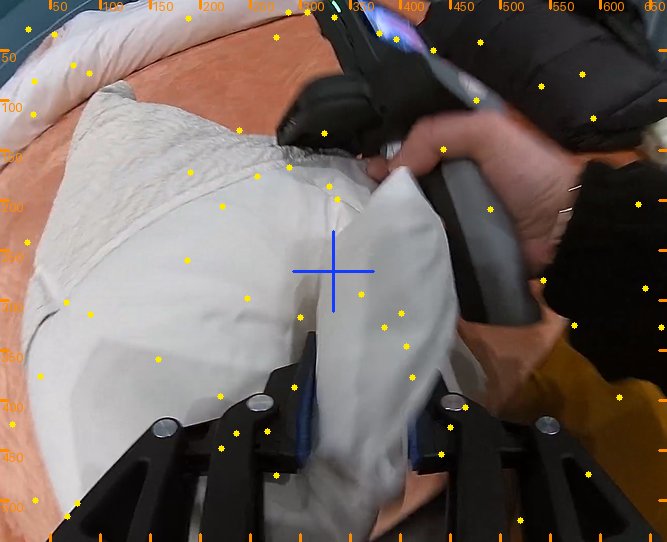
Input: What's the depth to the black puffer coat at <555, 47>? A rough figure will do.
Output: Somewhere near 30 centimeters.
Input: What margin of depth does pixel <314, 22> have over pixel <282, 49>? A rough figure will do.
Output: I'd say 12 centimeters.
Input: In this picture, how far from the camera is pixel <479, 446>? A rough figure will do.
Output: It's about 6 centimeters away.
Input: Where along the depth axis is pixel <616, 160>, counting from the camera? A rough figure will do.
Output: 32 centimeters.
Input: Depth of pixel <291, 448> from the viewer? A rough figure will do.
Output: 7 centimeters.
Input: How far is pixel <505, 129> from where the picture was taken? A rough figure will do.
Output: Its depth is about 10 centimeters.
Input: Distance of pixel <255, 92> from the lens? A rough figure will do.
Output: Pixel <255, 92> sits about 42 centimeters away.
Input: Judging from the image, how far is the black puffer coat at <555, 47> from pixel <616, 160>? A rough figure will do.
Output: It's about 20 centimeters.
